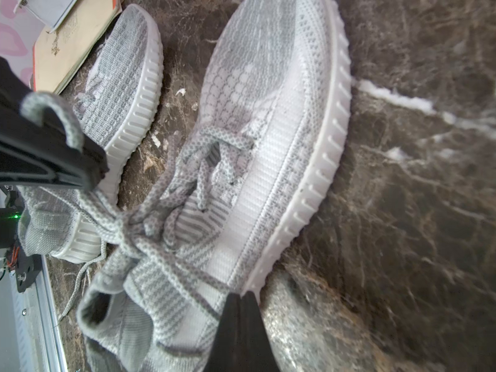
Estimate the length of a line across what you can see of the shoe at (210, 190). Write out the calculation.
Physical span ≈ 20.1 cm
Endpoints: (94, 339), (342, 23)
Span in pixels = √((342 − 94)² + (339 − 23)²) = 402 px
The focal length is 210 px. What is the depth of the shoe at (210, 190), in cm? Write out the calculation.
Depth = focal length × physical span ÷ span in pixels = 210 × 20.1 ÷ 402 = 10.5 cm
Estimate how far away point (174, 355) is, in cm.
10.1
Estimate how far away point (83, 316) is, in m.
0.10
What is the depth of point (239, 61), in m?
0.12
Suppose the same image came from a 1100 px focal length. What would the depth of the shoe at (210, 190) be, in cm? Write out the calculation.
Depth = focal length × physical span ÷ span in pixels = 1100 × 20.1 ÷ 402 = 55.0 cm
